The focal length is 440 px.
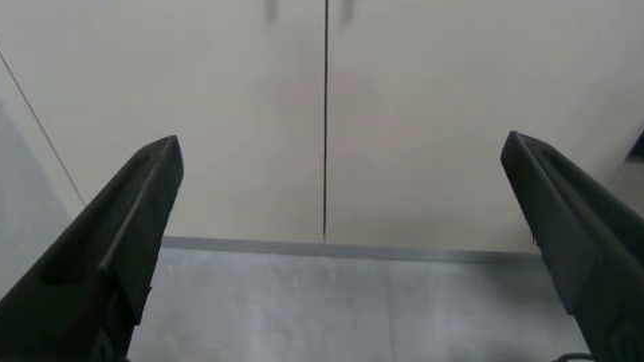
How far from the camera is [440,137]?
560mm

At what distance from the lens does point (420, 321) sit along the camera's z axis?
74.7 cm

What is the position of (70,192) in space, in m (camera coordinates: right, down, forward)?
(-0.396, 0.018, 0.664)

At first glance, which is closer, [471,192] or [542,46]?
[542,46]

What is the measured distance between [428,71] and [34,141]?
541mm

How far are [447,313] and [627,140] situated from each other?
0.389 m

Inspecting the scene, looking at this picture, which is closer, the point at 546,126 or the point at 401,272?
the point at 546,126

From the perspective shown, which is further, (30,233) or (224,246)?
(224,246)

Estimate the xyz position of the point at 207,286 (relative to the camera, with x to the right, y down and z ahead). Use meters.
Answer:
(-0.209, 0.190, 0.781)

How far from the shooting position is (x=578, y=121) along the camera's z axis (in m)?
0.536

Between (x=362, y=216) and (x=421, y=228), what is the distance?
9.9cm

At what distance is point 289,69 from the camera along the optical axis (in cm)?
49.6

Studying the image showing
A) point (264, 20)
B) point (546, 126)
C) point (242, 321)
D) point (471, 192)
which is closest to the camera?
point (264, 20)

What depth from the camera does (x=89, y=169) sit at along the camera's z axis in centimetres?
62.6

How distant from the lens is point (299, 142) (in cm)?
57.4

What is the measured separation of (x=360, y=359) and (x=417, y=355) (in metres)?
0.095

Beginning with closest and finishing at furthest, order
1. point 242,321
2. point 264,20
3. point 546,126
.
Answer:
1. point 264,20
2. point 546,126
3. point 242,321

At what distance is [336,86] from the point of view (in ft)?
1.675

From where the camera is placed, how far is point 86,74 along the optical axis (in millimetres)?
510

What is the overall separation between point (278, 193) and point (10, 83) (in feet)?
1.239

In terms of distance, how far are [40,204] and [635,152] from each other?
0.845 metres

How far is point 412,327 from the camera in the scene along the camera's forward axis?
0.740 m

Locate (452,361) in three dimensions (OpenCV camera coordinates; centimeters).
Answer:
(21.1, 29.2, 70.7)
